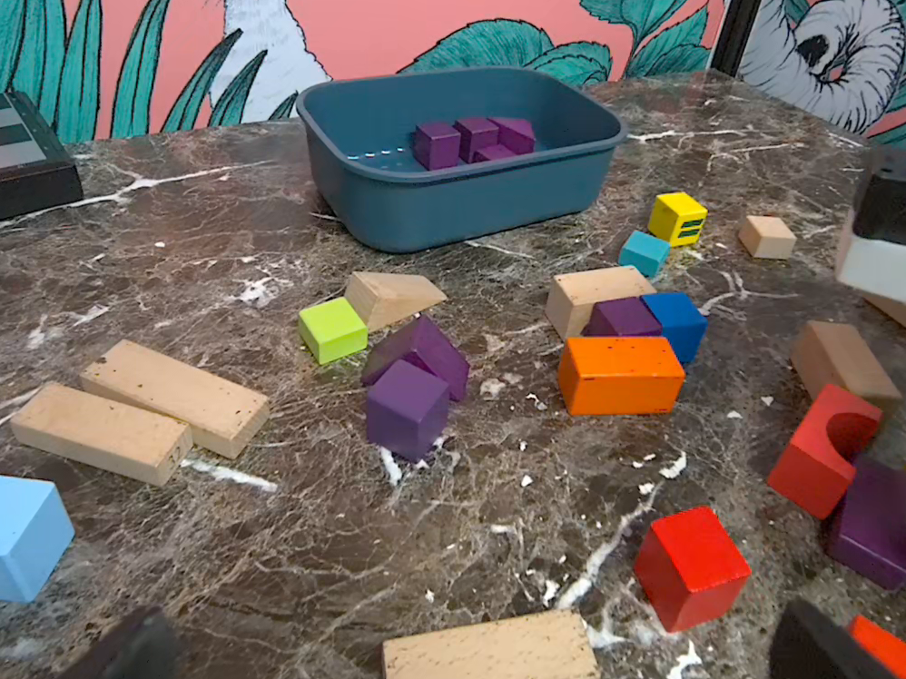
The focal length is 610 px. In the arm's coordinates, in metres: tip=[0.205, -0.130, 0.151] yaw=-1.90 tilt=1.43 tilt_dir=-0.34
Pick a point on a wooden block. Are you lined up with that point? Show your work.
Wooden block: pixel (512, 664)
Spot straight below the gripper: below the picture
Offset right in the picture ≈ 0.028 m
Offset up in the picture ≈ 0.056 m
Picture right, in the arm's axes = (cos(yaw), sin(yaw)) = (cos(-1.90), sin(-1.90)) = (-0.323, -0.946)
Picture up, in the arm's axes = (-sin(yaw), cos(yaw)) = (0.946, -0.323)
Move = offset right × picture right + offset up × picture up = 0.028 × (-0.323, -0.946) + 0.056 × (0.946, -0.323) = (0.044, -0.045) m
Goal = tip + move = (0.205, -0.130) + (0.044, -0.045) = (0.249, -0.175) m
Distance to move = √(0.044² + (-0.045)²) = 0.063 m
Lined up (within 0.02 m)? 0.063 ≥ 0.02, so no
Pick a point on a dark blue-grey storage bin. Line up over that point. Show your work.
Dark blue-grey storage bin: pixel (403, 207)
Spot straight below the gripper: below the picture
Offset right in the picture ≈ -0.034 m
Offset up in the picture ≈ 0.312 m
Picture right, in the arm's axes = (cos(yaw), sin(yaw)) = (cos(-1.90), sin(-1.90)) = (-0.323, -0.946)
Picture up, in the arm's axes = (-sin(yaw), cos(yaw)) = (0.946, -0.323)
Move = offset right × picture right + offset up × picture up = -0.034 × (-0.323, -0.946) + 0.312 × (0.946, -0.323) = (0.306, -0.069) m
Goal = tip + move = (0.205, -0.130) + (0.306, -0.069) = (0.511, -0.199) m
Distance to move = √(0.306² + (-0.069)²) = 0.314 m
Lined up before moving (within 0.02 m)? 0.314 ≥ 0.02, so no
